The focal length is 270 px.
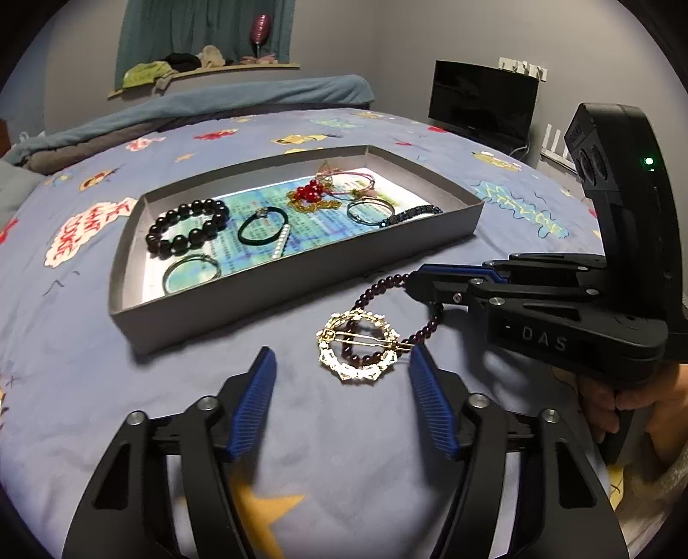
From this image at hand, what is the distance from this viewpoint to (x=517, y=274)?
0.450 feet

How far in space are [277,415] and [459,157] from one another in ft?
1.855

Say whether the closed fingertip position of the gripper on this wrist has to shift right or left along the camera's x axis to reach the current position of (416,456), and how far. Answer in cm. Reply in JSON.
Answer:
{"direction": "right", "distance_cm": 3.1}

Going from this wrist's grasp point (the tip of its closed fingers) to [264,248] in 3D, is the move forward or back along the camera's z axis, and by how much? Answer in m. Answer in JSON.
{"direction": "forward", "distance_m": 0.068}

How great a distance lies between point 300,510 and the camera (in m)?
0.075

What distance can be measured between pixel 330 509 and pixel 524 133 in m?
1.587

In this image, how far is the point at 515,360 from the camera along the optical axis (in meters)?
0.126

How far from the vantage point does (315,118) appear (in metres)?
0.746

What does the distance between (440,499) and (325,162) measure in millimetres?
343

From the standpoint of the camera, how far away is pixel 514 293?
10.3 cm

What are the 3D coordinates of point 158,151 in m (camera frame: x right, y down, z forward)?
(-0.461, -0.331, 0.478)

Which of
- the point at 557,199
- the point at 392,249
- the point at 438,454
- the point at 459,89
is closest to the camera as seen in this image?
the point at 438,454

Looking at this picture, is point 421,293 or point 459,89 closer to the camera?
point 421,293

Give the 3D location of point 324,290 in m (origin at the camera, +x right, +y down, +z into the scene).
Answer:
(-0.012, 0.004, 0.164)

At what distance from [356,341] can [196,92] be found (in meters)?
1.199

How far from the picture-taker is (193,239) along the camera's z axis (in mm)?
191

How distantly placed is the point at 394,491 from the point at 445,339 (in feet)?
0.278

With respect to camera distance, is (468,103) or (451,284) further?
(468,103)

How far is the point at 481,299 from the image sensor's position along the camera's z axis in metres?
0.114

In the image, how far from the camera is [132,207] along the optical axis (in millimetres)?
255

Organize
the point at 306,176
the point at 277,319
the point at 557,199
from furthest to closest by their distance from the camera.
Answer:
the point at 557,199 > the point at 306,176 > the point at 277,319

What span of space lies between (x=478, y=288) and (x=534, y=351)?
0.044 m

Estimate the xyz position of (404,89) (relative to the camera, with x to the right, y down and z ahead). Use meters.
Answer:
(0.490, -1.570, 1.670)

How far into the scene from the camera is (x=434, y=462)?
0.091 m

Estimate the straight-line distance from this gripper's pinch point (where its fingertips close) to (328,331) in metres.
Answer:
0.014

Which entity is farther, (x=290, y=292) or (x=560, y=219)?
(x=560, y=219)

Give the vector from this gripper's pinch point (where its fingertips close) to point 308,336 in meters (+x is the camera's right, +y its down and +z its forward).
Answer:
(-0.019, -0.007, 0.008)
